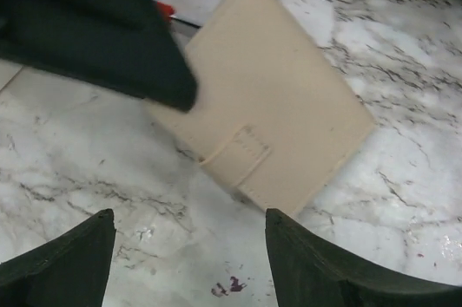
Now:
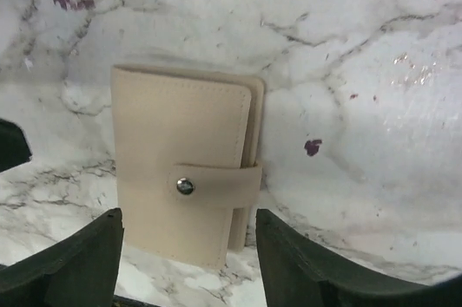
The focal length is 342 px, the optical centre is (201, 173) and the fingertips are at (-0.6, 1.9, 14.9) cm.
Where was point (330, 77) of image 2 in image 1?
[408, 233]
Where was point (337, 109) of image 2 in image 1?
[403, 259]
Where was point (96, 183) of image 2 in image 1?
[152, 217]
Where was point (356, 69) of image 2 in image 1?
[429, 237]
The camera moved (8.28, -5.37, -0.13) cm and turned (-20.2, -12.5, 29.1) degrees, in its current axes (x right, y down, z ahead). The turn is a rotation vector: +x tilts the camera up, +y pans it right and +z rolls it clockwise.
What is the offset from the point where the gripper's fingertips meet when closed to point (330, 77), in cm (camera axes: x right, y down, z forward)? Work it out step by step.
Same point in image 1: (408, 233)
Lens distortion: small
Without the rotation = (408, 233) rotated by (20.2, 12.5, -29.1) degrees = (513, -44)
Shift in x = 513 − 330 = 183 px
Pixels from centre = 513 − 201 = 312 px
Depth = (focal length × move right − pixels from centre × move ahead) / shift = (342 × 8.28 − 312 × (-0.13)) / 183 = (2831.76 − (-40.56)) / 183 = 2872.32 / 183 = 15.7 cm
Right of the camera = (x − centre x) × depth / focal length = (330 − 201) × 15.7 / 342 = 5.9 cm
Down from the camera = (y − centre y) × depth / focal length = (77 − 173) × 15.7 / 342 = -4.4 cm
Offset = (right, down, depth) − fingertips = (5.9, -4.4, 15.7) − (-0.6, 1.9, 14.9) = (6.5, -6.3, 0.8) cm
Would the fingertips close on that exact spot? no
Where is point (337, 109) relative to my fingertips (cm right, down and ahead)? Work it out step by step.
Same point in image 1: (403, 259)
Lens distortion: small
Without the rotation = (403, 259) rotated by (20.2, 12.5, -29.1) degrees = (515, -9)
Shift in x = 515 − 337 = 178 px
Pixels from centre = 515 − 201 = 314 px
Depth = (focal length × move right − pixels from centre × move ahead) / shift = (342 × 8.28 − 314 × (-0.13)) / 178 = (2831.76 − (-40.82)) / 178 = 2872.58 / 178 = 16.1 cm
Right of the camera = (x − centre x) × depth / focal length = (337 − 201) × 16.1 / 342 = 6.4 cm
Down from the camera = (y − centre y) × depth / focal length = (109 − 173) × 16.1 / 342 = -3.0 cm
Offset = (right, down, depth) − fingertips = (6.4, -3.0, 16.1) − (-0.6, 1.9, 14.9) = (7.0, -4.9, 1.2) cm
Would the fingertips close on that exact spot? no
